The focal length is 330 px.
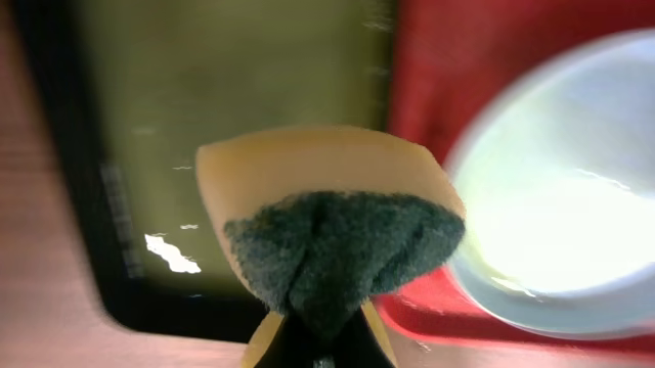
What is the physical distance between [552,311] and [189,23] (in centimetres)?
30.8

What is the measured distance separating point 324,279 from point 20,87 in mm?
247

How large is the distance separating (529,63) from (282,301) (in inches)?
7.26

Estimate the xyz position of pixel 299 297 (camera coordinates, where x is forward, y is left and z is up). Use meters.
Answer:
(0.086, 0.008, -0.030)

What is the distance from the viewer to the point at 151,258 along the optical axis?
0.816 ft

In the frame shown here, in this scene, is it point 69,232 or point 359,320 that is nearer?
point 359,320

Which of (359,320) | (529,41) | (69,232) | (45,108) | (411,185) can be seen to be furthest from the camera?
(69,232)

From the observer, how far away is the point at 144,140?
21.4 centimetres

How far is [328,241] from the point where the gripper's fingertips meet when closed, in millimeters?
22

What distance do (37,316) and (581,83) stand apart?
441 millimetres

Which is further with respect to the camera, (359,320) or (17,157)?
(17,157)

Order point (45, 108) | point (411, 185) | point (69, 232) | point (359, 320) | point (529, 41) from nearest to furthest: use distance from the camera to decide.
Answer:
point (359, 320) → point (411, 185) → point (529, 41) → point (45, 108) → point (69, 232)

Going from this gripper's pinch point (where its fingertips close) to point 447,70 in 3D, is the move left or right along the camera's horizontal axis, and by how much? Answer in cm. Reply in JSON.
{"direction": "right", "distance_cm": 6.9}

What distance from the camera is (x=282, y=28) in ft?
0.603

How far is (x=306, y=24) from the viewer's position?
18.2 centimetres

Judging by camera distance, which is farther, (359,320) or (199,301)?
(199,301)

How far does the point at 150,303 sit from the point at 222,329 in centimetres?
6.0

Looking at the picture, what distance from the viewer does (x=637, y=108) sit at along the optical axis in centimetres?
18.7

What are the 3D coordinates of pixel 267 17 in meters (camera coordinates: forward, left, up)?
(0.182, 0.034, 0.092)

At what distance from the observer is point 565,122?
0.192 meters

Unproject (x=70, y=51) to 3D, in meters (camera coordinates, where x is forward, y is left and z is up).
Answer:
(0.195, 0.154, 0.079)

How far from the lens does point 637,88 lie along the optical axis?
183 millimetres

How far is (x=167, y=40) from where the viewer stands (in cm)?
19.0

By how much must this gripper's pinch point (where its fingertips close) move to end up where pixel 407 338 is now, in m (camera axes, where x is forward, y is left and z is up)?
(0.173, -0.065, -0.092)

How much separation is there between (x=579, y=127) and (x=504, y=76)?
0.056 m

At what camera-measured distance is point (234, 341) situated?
256 millimetres

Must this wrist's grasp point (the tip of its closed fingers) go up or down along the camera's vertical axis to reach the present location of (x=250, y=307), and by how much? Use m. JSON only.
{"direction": "down", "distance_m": 0.063}
